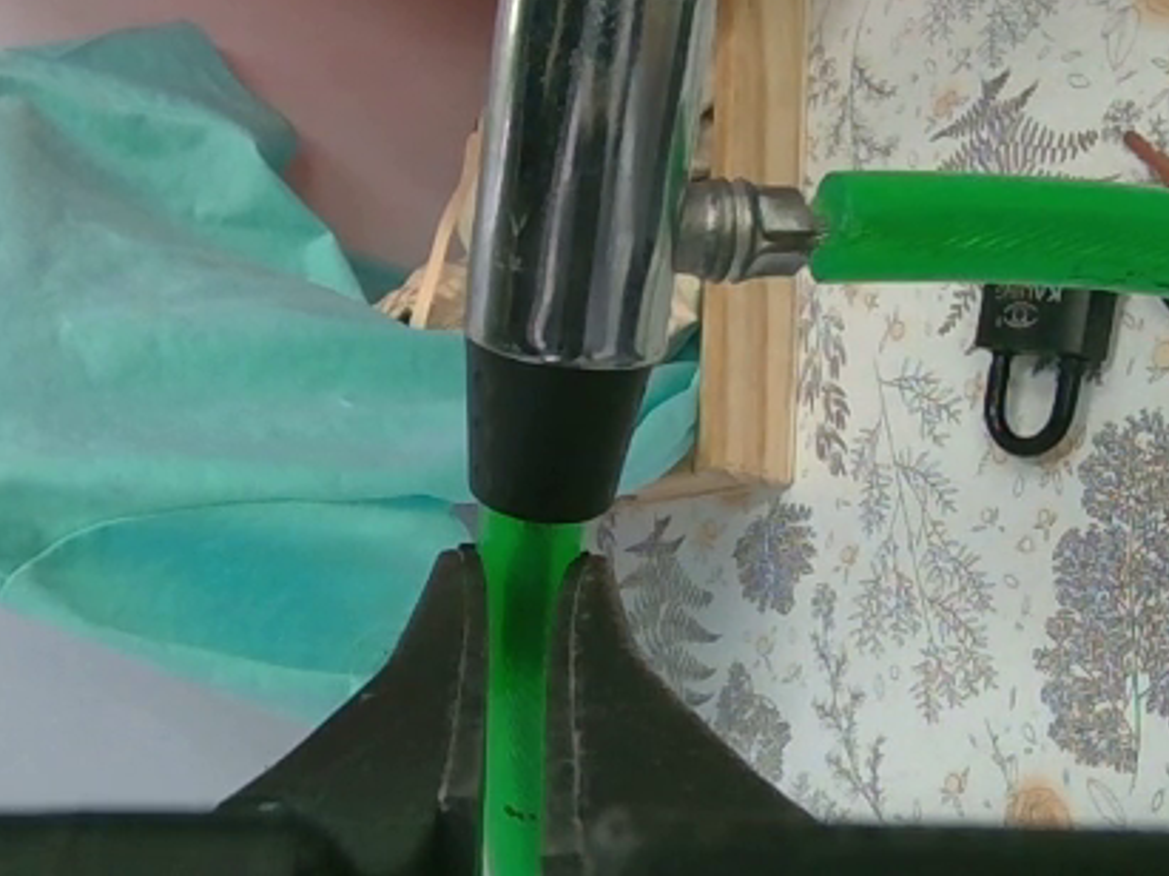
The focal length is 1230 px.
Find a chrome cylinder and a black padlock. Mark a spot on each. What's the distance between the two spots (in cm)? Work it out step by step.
Chrome cylinder: pixel (604, 41), depth ≈ 11.4 cm
Black padlock: pixel (1039, 322), depth ≈ 47.0 cm
Gap across the image ≈ 18.5 cm
Depth gap = 47.0 - 11.4 = 35.6 cm
Distance = √(gap across the image² + depth gap²) = √(18.5² + 35.6²) = 40.1 cm
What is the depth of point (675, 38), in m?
0.116
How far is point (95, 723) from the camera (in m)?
0.659
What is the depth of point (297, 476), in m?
0.451
